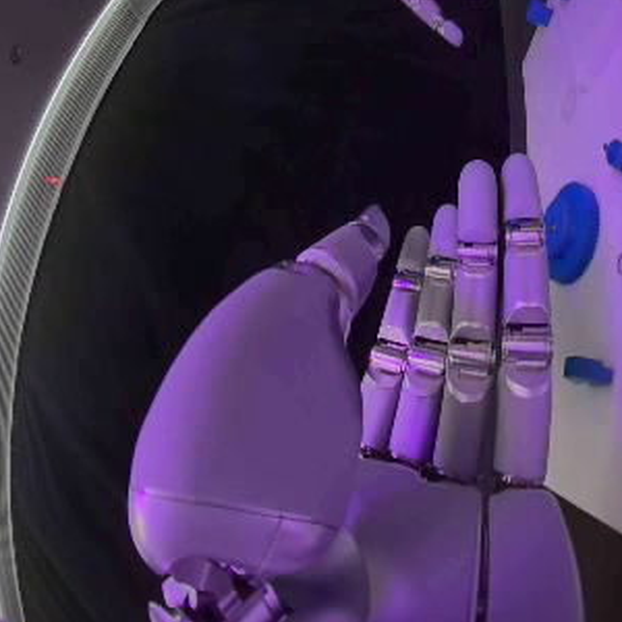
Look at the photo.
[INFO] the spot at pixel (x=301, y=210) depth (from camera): 27 inches
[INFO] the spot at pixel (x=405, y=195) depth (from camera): 25 inches
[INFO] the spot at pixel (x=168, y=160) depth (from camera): 32 inches
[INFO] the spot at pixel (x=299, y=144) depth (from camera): 28 inches
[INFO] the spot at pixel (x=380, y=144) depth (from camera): 26 inches
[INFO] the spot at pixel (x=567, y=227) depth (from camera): 6 inches
